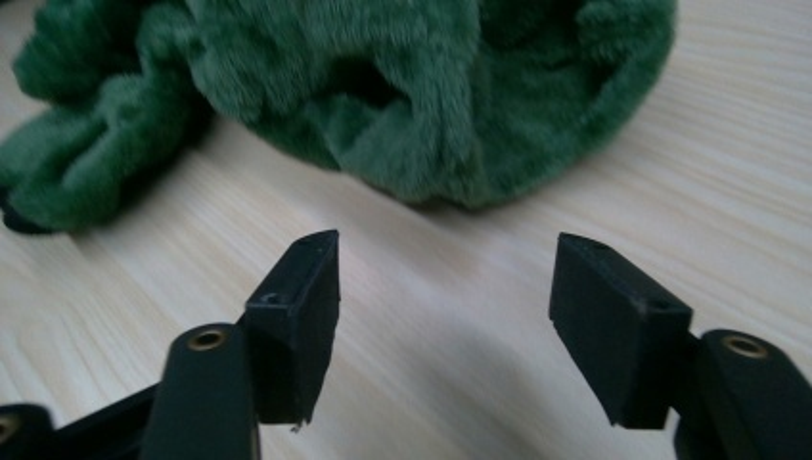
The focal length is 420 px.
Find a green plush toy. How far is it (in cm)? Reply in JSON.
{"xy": [447, 98], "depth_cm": 12.9}
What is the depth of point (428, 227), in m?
0.156
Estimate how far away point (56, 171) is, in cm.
15.7
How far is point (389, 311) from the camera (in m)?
0.140
